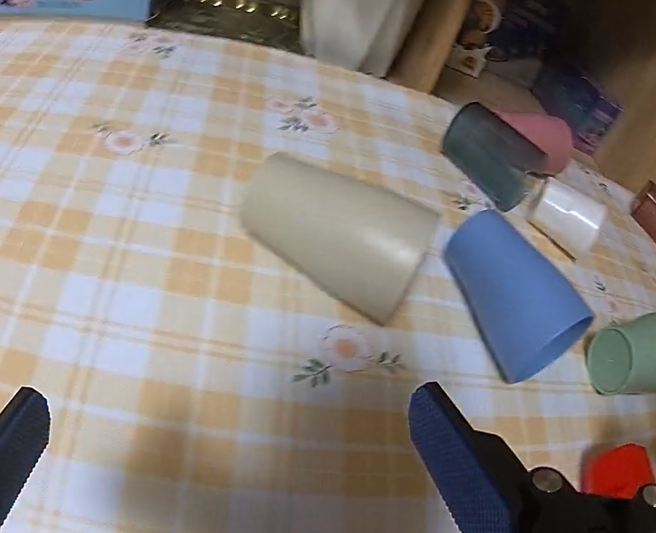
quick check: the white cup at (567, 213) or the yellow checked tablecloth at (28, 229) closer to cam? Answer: the yellow checked tablecloth
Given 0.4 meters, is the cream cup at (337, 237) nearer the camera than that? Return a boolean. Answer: true
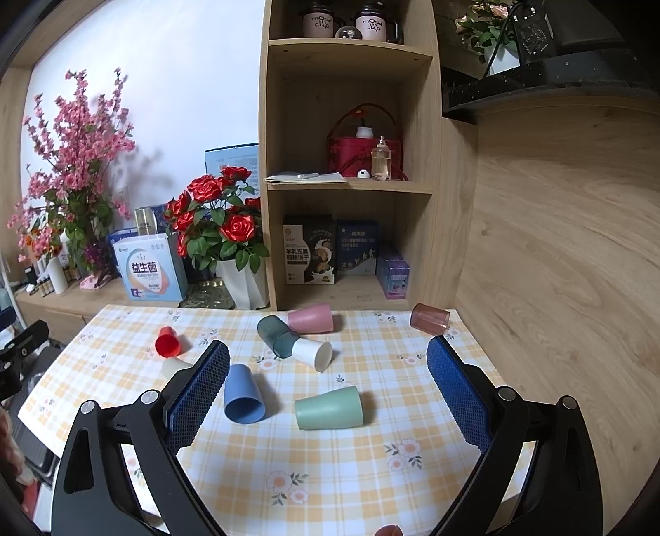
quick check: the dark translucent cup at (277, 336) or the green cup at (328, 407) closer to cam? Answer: the green cup
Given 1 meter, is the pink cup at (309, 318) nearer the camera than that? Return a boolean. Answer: true
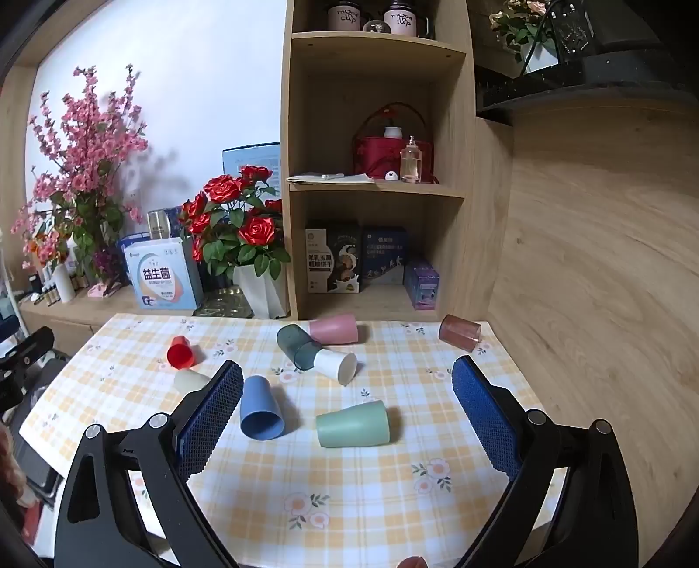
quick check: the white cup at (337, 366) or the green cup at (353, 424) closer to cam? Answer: the green cup
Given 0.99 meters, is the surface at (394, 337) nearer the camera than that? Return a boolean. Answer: true
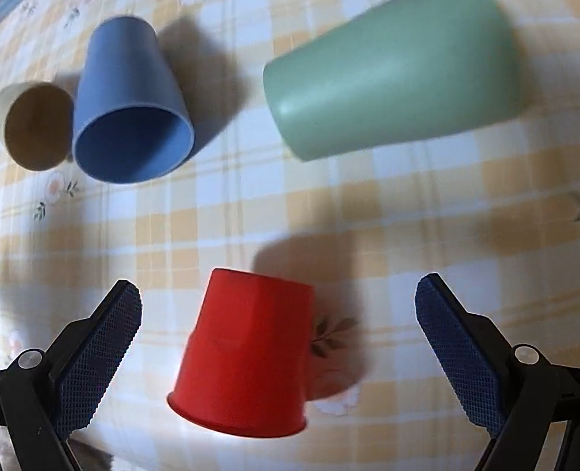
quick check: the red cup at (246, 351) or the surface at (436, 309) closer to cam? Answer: the surface at (436, 309)
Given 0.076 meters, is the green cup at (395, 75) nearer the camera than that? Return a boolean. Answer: false
